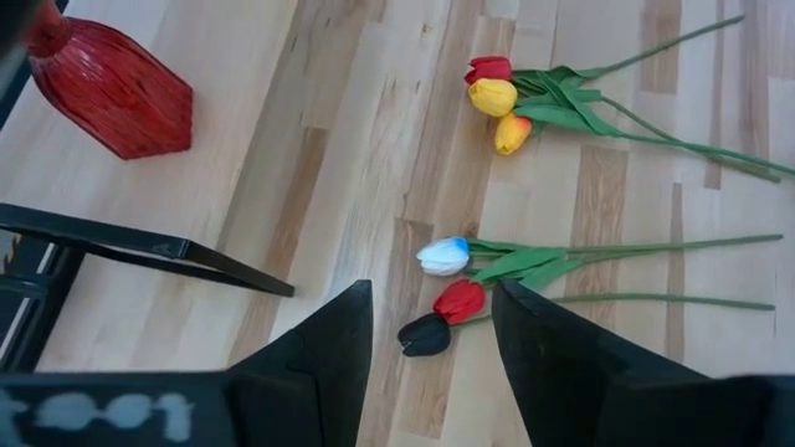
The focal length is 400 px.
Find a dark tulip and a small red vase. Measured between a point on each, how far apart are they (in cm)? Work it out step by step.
Dark tulip: at (424, 335), depth ≈ 34.4 cm
Small red vase: at (103, 81), depth ≈ 22.8 cm
Gap in the image plane ≈ 26.0 cm
Depth gap = 34.4 - 22.8 = 11.6 cm
Straight-line distance = √(gap in the image plane² + depth gap²) = √(26.0² + 11.6²) = 28.5 cm
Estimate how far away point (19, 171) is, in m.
0.283
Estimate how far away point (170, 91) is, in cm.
26.4
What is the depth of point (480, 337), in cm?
36.9
